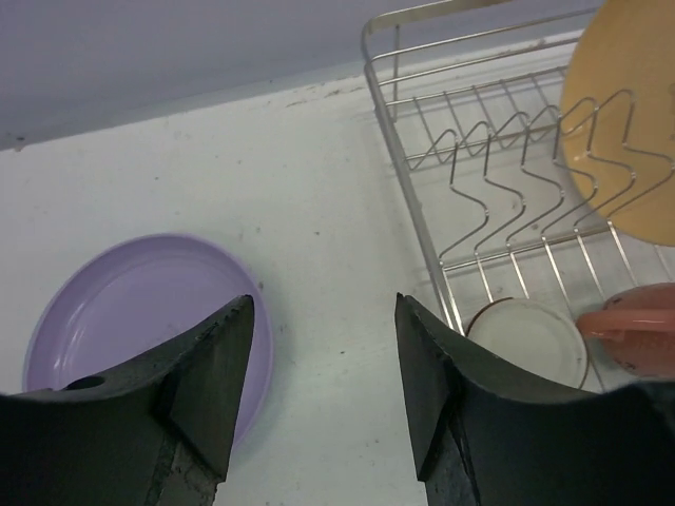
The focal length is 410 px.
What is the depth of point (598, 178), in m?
0.353
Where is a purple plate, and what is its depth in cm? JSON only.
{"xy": [143, 292], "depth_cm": 35.1}
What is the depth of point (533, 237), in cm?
37.0
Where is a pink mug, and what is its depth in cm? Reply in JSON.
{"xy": [634, 327], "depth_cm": 25.9}
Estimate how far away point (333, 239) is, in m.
0.377
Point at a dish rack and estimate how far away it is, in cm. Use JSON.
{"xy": [504, 224], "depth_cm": 37.5}
